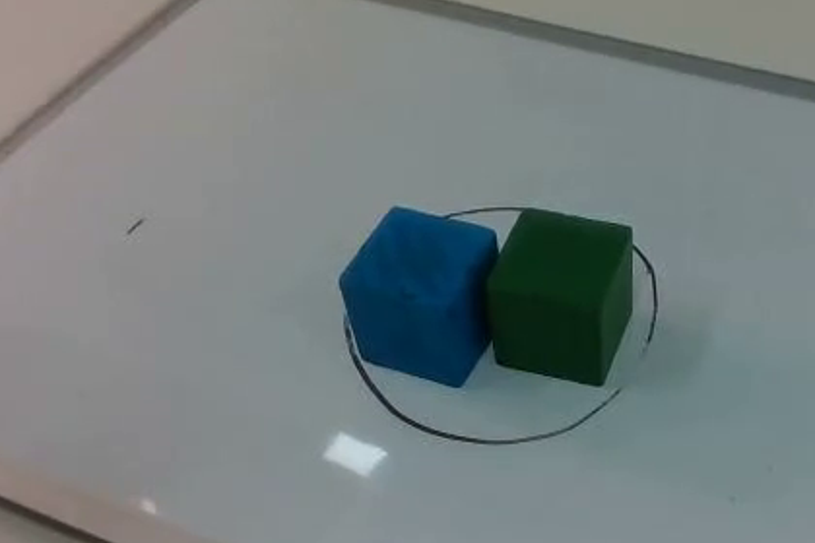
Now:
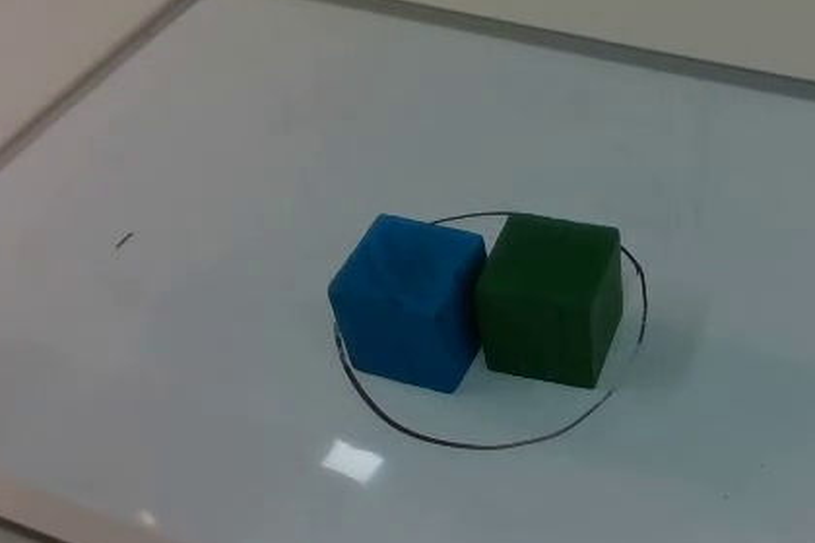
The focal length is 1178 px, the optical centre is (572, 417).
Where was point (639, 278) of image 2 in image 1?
[650, 277]
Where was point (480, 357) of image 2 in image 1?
[489, 352]
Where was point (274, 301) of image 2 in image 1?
[283, 291]
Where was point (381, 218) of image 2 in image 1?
[394, 210]
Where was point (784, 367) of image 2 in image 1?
[794, 370]
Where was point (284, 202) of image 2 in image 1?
[295, 192]
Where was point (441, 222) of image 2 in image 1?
[454, 215]
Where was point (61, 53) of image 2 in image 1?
[74, 37]
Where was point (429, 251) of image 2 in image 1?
[441, 244]
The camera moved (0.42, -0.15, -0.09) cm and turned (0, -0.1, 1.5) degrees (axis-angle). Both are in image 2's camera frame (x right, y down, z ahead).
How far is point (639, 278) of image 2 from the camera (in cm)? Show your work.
Same point in image 1: (650, 277)
Lens distortion: small
Corrected for the turn = (650, 277) rotated by (0, 0.1, -1.5) degrees = (648, 275)
Disparity in x = 648 − 639 = 9 px, too small to triangulate
Depth ≈ 54.4 cm
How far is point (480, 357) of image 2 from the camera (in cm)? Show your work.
Same point in image 1: (489, 352)
Lens distortion: small
Corrected for the turn = (489, 352) rotated by (0, 0.1, -1.5) degrees = (489, 354)
Disparity in x = 489 − 480 = 9 px, too small to triangulate
Depth ≈ 51.4 cm
